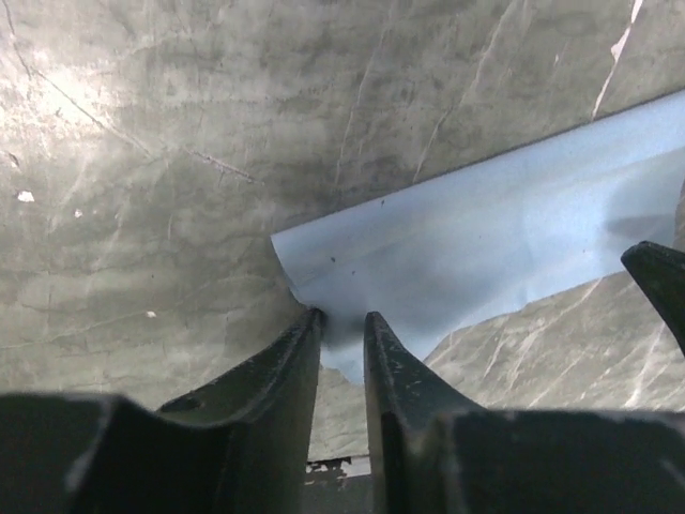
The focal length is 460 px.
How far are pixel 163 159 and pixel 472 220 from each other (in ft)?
0.293

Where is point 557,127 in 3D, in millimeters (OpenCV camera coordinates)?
(63, -38, 133)

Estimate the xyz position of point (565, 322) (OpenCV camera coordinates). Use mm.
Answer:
(91, 27, 183)

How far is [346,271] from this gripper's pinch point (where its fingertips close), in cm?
1.6

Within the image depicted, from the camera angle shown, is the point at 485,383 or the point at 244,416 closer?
the point at 244,416

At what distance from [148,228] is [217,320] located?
0.037m

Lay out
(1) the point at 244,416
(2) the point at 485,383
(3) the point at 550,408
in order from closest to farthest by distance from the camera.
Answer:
(1) the point at 244,416 < (2) the point at 485,383 < (3) the point at 550,408

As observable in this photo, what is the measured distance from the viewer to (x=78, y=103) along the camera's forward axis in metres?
0.103

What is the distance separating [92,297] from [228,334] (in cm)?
4.0

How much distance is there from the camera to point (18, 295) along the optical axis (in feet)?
0.407

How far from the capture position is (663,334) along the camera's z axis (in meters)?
0.204

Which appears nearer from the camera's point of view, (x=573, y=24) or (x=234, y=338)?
(x=573, y=24)

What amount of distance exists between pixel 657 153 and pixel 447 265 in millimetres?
75

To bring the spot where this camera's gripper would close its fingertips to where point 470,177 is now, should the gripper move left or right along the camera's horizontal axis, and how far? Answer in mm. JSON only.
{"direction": "right", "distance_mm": 38}

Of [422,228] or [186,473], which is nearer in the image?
[186,473]

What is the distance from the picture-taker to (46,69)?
0.098m

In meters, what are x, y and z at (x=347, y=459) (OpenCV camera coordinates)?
(0.002, 0.088, 0.199)

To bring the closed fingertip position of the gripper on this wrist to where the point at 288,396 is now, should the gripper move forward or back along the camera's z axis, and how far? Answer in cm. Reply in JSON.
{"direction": "back", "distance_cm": 6.6}

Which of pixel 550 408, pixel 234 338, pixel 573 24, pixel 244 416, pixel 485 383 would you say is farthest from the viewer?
pixel 550 408

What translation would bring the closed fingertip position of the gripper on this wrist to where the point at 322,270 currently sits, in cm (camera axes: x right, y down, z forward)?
(-0.5, -1.4, -1.0)

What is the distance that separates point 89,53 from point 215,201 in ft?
0.139

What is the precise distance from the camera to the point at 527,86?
124mm

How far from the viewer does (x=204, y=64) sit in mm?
104

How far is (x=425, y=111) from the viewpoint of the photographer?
122 millimetres

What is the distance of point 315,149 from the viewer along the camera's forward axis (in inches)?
4.75

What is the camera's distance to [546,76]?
0.124 metres

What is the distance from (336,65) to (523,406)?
0.570ft
